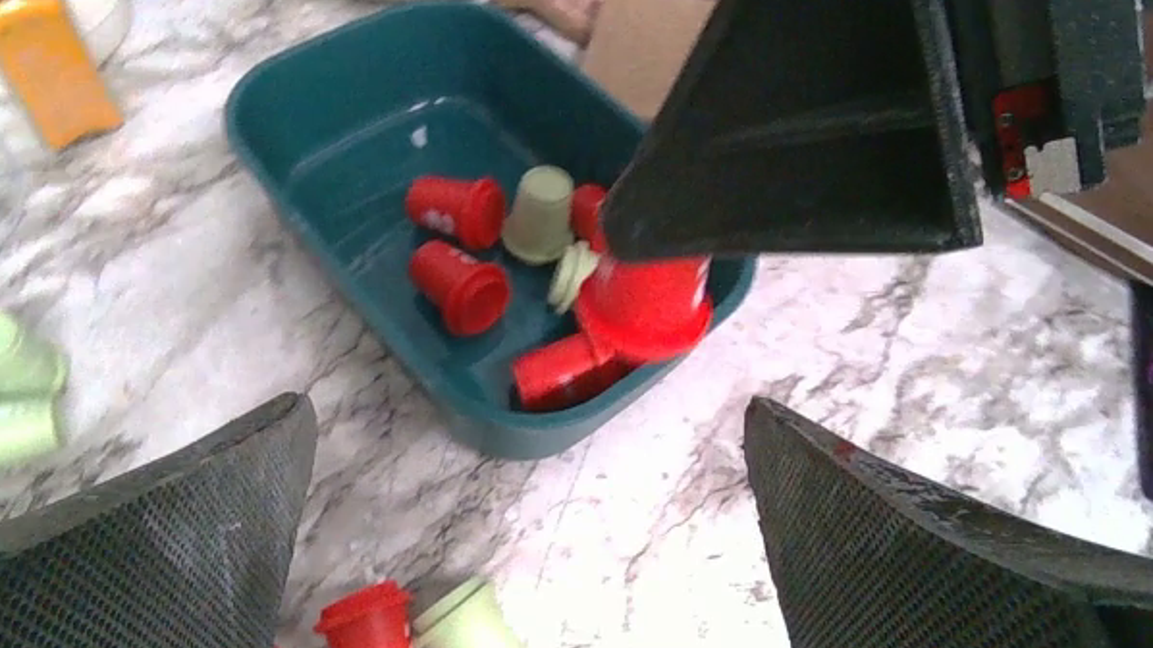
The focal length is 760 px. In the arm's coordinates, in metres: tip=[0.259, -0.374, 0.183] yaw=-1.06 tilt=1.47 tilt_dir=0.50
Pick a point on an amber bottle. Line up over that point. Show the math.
Amber bottle: at (26, 29)
Going straight down, the gripper lands at: (480, 597)
Error right in the picture ≈ -0.227 m
Error up in the picture ≈ 0.245 m
Picture right, in the arm's axes = (cos(yaw), sin(yaw)) = (cos(-1.06), sin(-1.06)) = (0.489, -0.872)
Picture up, in the arm's axes = (-sin(yaw), cos(yaw)) = (0.872, 0.489)
Move = error right * picture right + error up * picture up = -0.227 * (0.489, -0.872) + 0.245 * (0.872, 0.489) = (0.103, 0.318) m
Goal = tip + move = (0.259, -0.374) + (0.103, 0.318) = (0.362, -0.056) m
Distance to move = sqrt(0.103^2 + 0.318^2) = 0.334 m
Lined up before the move (within 0.02 m)? 0.334 >= 0.02, so no
